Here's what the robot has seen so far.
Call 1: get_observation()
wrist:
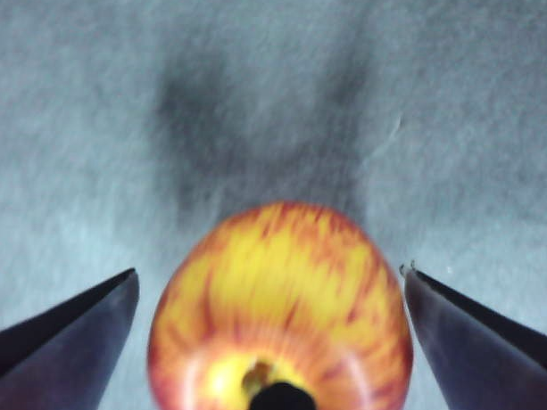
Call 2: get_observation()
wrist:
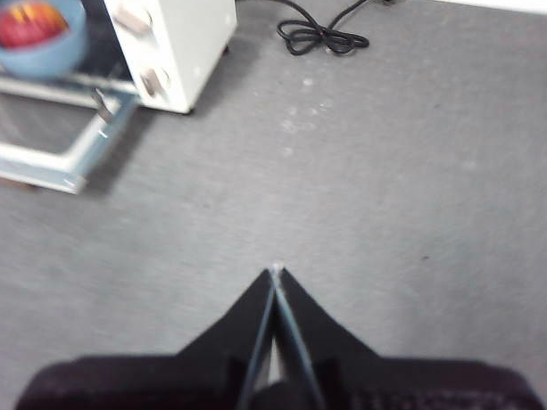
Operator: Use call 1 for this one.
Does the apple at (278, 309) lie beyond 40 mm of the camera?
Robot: yep
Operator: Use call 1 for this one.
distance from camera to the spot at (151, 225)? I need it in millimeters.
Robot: That's 156 mm.
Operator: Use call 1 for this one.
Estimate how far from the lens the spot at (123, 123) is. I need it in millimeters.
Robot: Somewhere near 144 mm.
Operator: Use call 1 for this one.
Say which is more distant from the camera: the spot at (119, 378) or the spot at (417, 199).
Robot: The spot at (119, 378) sits farther back.
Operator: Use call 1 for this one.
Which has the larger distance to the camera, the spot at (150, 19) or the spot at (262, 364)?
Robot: The farther one is the spot at (150, 19).
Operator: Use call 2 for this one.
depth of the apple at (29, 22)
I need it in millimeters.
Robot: Roughly 437 mm from the viewpoint.
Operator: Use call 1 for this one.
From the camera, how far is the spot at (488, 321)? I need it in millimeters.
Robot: Close to 96 mm.
